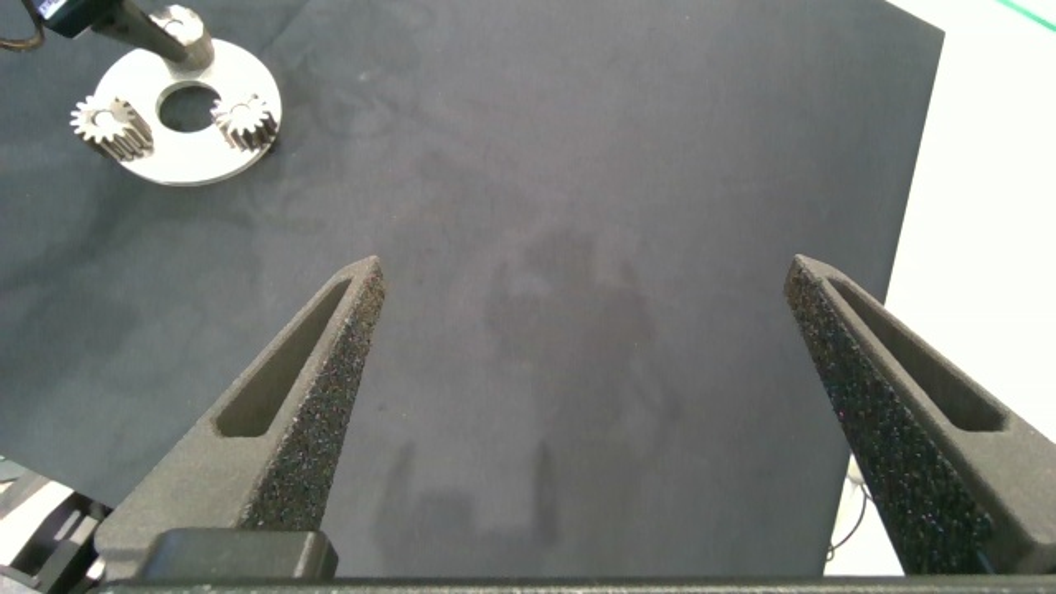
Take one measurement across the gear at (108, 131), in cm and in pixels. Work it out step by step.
Actual size ≈ 4.3 cm
Edges: (92, 148), (133, 107)
Size in the image = √((133 - 92)² + (148 - 107)²) = 58 px
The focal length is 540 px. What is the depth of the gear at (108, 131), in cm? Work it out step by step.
Distance from the camera = focal length × actual size / size in the image = 540 × 4.3 / 58 = 40.0 cm
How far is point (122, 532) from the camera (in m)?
0.065
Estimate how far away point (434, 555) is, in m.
0.382
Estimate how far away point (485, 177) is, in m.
0.476
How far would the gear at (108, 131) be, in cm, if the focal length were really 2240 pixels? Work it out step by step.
Distance from the camera = focal length × actual size / size in the image = 2240 × 4.3 / 58 = 166.1 cm
